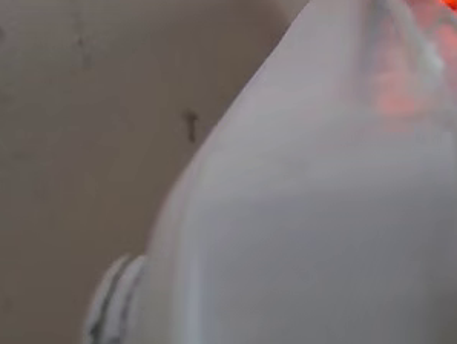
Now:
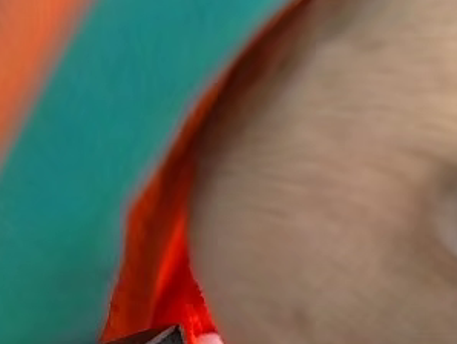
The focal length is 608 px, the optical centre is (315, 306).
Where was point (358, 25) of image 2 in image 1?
out of view
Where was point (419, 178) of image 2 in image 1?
out of view
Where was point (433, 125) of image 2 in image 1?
out of view
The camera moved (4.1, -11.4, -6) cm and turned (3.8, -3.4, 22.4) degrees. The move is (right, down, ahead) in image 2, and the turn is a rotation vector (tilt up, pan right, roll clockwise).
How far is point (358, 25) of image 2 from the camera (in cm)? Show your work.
In image 1: out of view, so can't triangulate
Depth by eye: about 8.8 cm
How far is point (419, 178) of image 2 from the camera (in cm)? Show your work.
In image 1: out of view, so can't triangulate
Depth by eye: about 8.5 cm
